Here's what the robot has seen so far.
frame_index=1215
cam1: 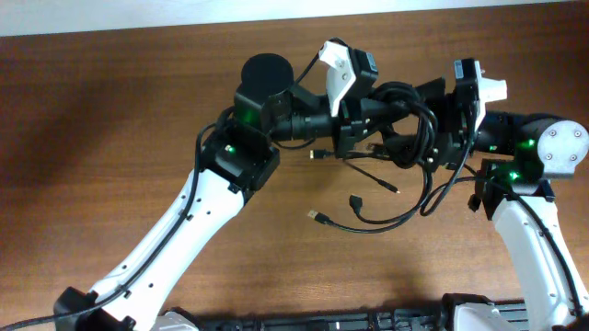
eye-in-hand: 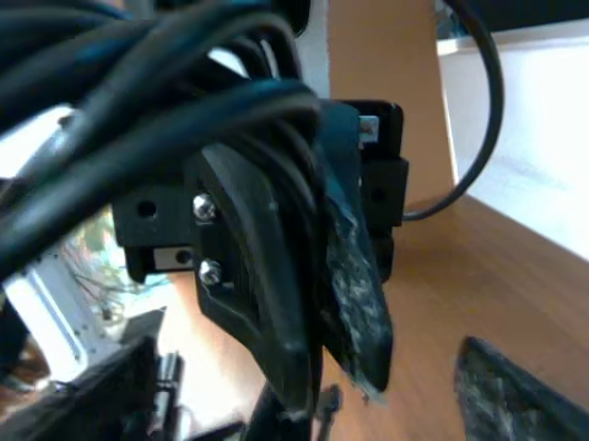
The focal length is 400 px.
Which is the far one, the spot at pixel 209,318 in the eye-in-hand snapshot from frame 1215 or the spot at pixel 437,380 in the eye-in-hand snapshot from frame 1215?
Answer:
spot at pixel 437,380 in the eye-in-hand snapshot from frame 1215
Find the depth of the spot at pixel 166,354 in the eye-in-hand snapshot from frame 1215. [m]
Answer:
0.745
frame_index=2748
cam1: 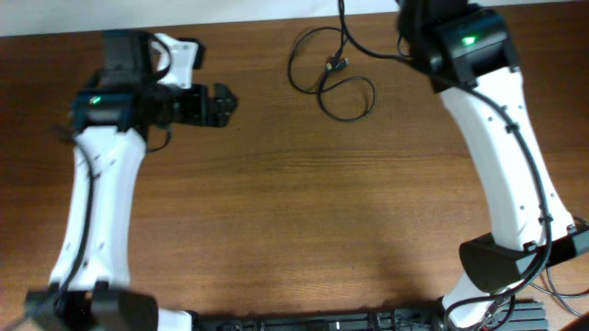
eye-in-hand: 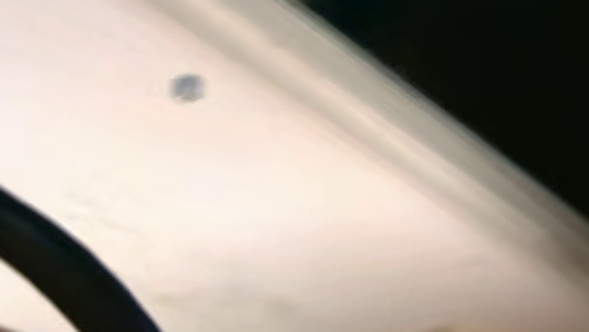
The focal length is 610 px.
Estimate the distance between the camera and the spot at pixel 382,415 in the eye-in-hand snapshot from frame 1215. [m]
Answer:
0.516
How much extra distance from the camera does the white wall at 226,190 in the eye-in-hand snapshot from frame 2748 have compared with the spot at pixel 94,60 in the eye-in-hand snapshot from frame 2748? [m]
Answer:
0.079
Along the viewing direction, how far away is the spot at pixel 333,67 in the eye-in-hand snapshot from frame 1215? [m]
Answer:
0.941
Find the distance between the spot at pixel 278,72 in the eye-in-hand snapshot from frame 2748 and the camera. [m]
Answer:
0.369
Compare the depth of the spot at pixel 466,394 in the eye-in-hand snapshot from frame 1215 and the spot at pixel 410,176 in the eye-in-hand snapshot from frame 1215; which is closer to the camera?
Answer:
spot at pixel 466,394 in the eye-in-hand snapshot from frame 1215
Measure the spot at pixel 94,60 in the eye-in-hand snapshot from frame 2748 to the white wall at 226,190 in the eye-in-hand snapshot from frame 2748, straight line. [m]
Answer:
0.128
